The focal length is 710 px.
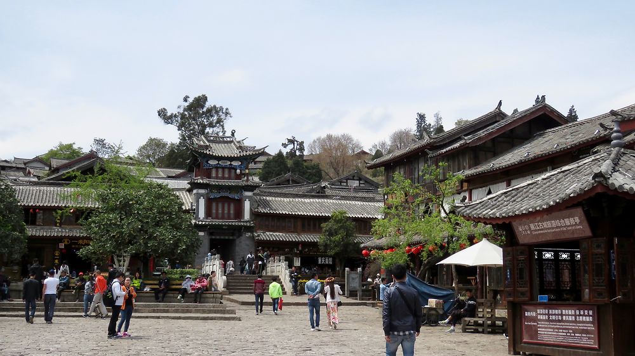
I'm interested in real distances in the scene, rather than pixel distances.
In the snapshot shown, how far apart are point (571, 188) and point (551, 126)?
23.1 m

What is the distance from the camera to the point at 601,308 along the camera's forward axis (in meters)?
12.5

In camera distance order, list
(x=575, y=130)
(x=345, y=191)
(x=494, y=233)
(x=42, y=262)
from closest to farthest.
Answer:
(x=494, y=233), (x=575, y=130), (x=42, y=262), (x=345, y=191)

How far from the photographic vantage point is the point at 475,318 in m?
20.5

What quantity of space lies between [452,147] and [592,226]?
21.7 meters

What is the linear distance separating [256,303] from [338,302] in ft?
20.9

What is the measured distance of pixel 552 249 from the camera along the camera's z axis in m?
16.3

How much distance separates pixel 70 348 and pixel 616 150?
37.3ft

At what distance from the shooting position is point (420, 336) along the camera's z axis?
1928cm

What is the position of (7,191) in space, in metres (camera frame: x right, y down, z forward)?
(-16.19, 0.73, 37.06)

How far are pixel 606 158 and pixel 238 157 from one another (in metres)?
41.5

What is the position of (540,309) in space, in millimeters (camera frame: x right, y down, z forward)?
(4315, 2554, 13703)

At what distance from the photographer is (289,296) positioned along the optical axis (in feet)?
125

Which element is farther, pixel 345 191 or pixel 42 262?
pixel 345 191

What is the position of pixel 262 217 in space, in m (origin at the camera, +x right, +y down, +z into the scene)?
(-4.19, 3.00, 54.06)

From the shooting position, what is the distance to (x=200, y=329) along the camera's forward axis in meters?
19.9

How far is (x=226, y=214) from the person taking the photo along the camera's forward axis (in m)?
53.1

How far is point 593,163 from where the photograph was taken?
44.6ft

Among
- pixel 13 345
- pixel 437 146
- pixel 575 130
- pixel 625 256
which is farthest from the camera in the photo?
pixel 437 146

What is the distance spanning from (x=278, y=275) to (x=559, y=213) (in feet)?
101

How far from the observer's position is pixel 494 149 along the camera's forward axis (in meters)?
33.9

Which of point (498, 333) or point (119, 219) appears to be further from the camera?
point (119, 219)

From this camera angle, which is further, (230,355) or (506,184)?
(506,184)
